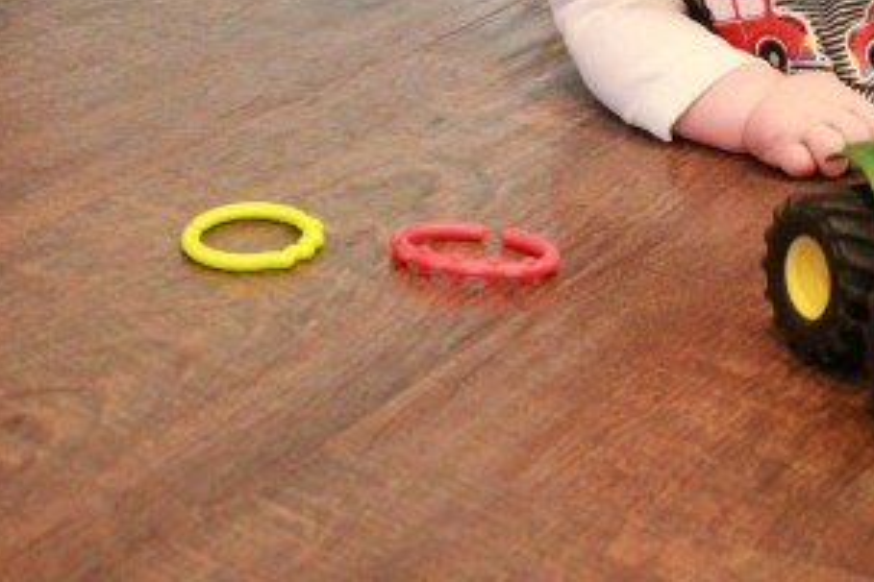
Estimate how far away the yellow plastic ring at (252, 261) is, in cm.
117.0
